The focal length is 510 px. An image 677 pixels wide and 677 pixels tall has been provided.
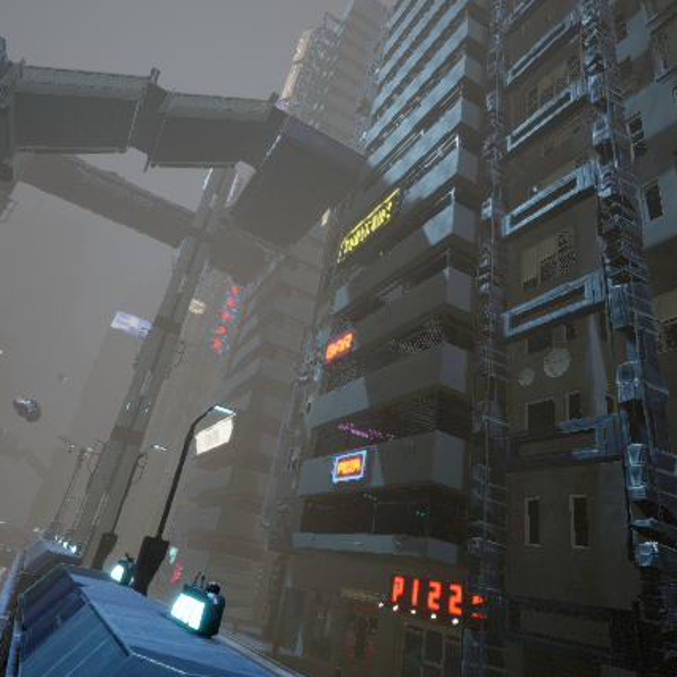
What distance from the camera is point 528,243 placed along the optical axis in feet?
64.6

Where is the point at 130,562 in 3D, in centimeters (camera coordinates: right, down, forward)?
(-440, 467, 1064)

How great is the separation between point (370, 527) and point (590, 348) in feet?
29.4

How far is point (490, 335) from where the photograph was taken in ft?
53.7

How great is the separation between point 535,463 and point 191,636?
10.4 metres

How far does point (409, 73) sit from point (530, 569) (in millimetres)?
26522

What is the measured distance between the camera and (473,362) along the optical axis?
1729cm

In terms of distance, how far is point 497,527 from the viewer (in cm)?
1425

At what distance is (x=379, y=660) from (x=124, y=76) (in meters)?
29.3

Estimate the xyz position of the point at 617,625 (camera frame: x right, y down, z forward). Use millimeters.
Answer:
(5355, 5515, 10553)

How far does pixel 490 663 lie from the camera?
507 inches

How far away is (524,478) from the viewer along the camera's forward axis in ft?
52.9

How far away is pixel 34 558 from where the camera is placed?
2058cm

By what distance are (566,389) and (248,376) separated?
30.8 metres

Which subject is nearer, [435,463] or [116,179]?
[435,463]

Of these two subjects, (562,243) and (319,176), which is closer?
(562,243)

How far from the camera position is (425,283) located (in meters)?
19.2

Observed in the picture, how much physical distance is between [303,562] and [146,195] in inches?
1304

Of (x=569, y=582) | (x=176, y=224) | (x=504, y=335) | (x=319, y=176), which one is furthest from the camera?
(x=176, y=224)

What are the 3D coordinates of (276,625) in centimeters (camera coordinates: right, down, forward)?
(-317, 1420, 2587)

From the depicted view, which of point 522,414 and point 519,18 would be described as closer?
point 522,414

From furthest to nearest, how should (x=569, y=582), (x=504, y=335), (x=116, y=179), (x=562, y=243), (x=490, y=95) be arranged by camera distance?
(x=116, y=179)
(x=490, y=95)
(x=562, y=243)
(x=504, y=335)
(x=569, y=582)

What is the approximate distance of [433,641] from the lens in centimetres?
1744
